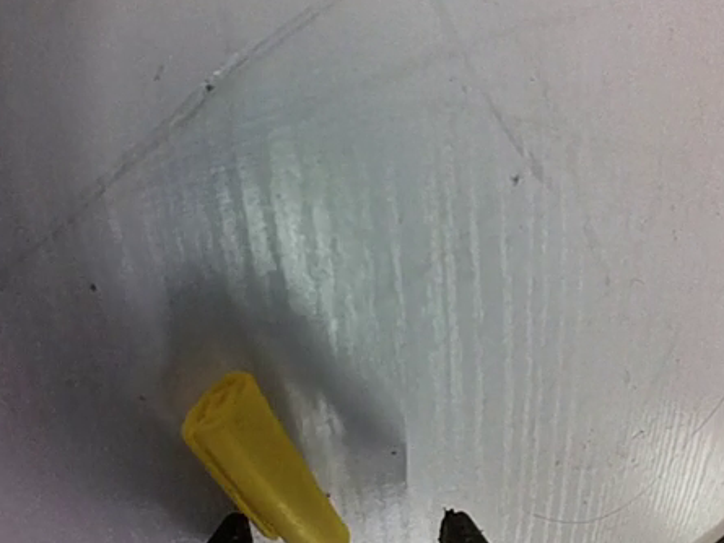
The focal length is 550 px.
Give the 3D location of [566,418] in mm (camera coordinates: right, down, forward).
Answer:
(48, 35, 121)

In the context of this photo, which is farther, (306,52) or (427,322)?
(427,322)

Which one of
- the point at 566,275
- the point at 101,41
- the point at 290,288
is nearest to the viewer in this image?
the point at 101,41

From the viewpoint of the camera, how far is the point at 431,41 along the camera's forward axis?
81 millimetres

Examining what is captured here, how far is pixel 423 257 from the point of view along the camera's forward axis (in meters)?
0.09

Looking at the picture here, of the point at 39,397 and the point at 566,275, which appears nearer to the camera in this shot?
the point at 39,397

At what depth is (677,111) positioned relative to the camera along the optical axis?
4.20 inches

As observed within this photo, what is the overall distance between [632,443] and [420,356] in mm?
82

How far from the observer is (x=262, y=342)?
0.281ft

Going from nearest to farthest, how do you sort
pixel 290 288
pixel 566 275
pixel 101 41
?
pixel 101 41
pixel 290 288
pixel 566 275

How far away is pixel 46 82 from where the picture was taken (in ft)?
0.20

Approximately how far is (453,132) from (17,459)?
9.0cm

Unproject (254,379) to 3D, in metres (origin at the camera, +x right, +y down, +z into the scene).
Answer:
(-0.017, 0.017, 0.087)

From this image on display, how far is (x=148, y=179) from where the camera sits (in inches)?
2.82

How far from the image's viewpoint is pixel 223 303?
8.1 cm

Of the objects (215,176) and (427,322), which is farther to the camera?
(427,322)

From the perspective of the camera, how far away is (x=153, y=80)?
68 mm

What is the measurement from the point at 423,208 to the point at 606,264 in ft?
0.16

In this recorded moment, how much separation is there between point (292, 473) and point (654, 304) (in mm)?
93

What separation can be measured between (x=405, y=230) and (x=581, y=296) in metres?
0.05

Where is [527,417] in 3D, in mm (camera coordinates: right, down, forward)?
(36, 32, 115)

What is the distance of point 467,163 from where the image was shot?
0.09m
